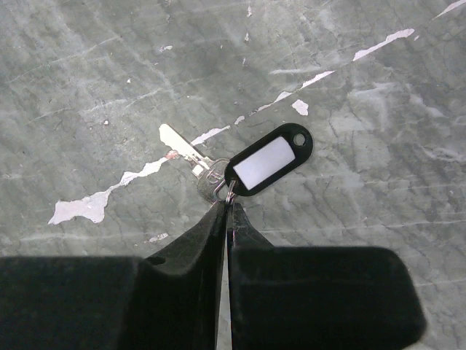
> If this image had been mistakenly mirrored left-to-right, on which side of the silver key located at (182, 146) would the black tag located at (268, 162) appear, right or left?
left
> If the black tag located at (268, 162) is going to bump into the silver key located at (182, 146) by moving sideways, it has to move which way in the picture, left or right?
left
